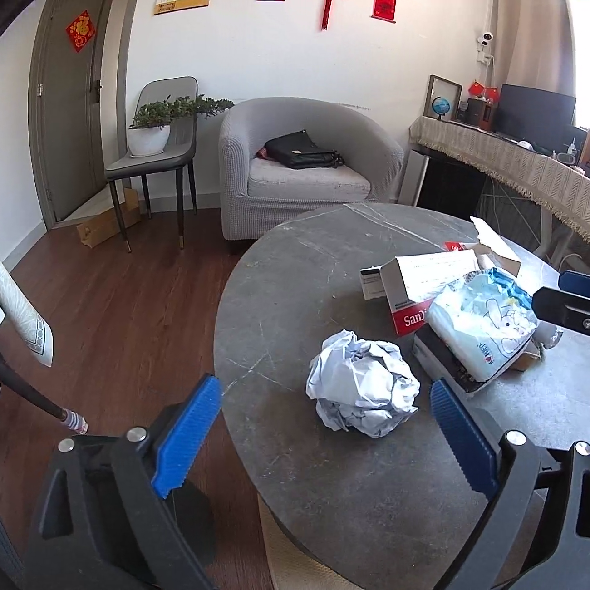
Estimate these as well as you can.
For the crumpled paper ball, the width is 5 cm.
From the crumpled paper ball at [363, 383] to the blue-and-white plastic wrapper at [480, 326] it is 8 cm.
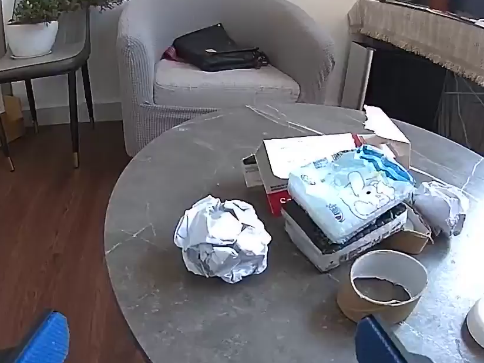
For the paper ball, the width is 6 cm.
